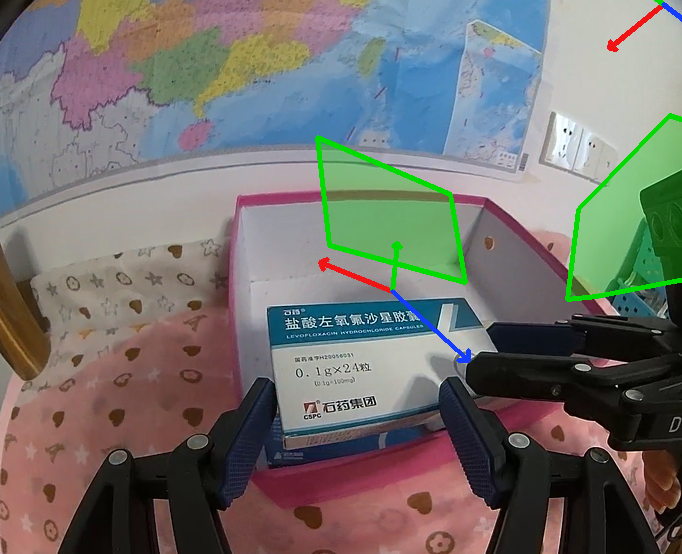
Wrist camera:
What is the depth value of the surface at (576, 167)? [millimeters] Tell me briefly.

The depth at the surface at (576, 167) is 362 mm.

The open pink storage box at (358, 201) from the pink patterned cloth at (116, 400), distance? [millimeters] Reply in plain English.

Straight-line distance, the open pink storage box at (358, 201) to the pink patterned cloth at (116, 400): 307 mm.

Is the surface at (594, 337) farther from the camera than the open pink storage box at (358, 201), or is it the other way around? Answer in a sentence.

Out of the surface at (594, 337) and the open pink storage box at (358, 201), the one further from the camera is the open pink storage box at (358, 201).

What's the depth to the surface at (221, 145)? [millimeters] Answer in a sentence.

The estimated depth of the surface at (221, 145) from the camera is 262 mm.

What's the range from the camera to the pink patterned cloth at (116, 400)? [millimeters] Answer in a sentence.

Relative to the camera, the pink patterned cloth at (116, 400) sits at a depth of 198 mm.

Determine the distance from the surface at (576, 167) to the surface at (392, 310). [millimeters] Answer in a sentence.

The Euclidean distance from the surface at (576, 167) to the surface at (392, 310) measures 475 mm.

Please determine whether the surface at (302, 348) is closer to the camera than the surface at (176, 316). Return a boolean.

true

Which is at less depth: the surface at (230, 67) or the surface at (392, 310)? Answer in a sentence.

Depth-wise, of the surface at (230, 67) and the surface at (392, 310), the nearer is the surface at (392, 310).

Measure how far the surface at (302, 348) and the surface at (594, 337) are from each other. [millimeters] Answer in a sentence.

The straight-line distance between the surface at (302, 348) and the surface at (594, 337) is 158 mm.

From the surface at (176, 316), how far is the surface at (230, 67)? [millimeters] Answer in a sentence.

The distance of the surface at (176, 316) from the surface at (230, 67) is about 264 mm.

